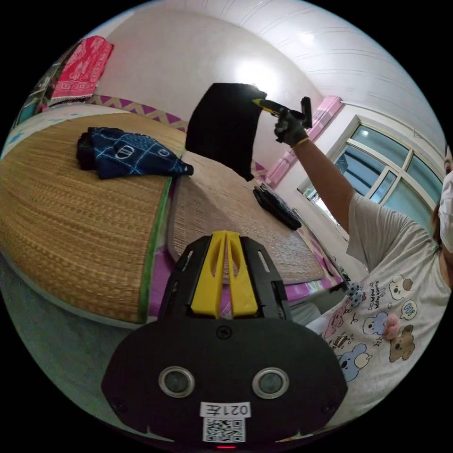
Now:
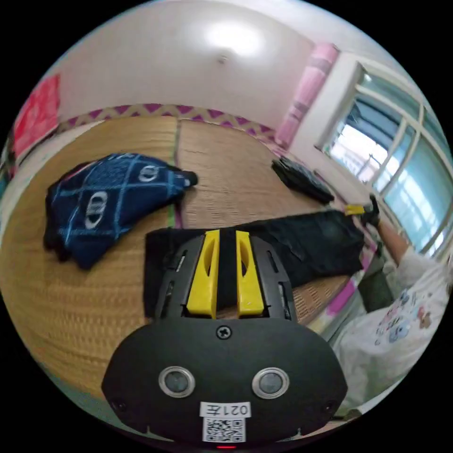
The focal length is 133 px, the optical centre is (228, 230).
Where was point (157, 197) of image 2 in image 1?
[165, 166]
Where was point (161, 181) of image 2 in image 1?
[171, 159]
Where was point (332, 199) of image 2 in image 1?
[299, 227]
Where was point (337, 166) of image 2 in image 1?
[313, 207]
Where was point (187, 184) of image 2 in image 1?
[185, 169]
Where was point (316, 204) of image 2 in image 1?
[284, 227]
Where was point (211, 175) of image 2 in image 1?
[202, 176]
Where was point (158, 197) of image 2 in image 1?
[165, 166]
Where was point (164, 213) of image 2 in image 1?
[164, 179]
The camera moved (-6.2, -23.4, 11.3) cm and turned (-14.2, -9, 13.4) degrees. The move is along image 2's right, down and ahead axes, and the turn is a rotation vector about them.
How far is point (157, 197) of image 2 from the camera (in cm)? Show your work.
Same point in image 1: (165, 166)
Lens distortion: too large to triangulate
Depth ≈ 34.4 cm
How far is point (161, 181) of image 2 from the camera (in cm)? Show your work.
Same point in image 1: (171, 159)
Lens distortion: too large to triangulate
Depth ≈ 36.1 cm
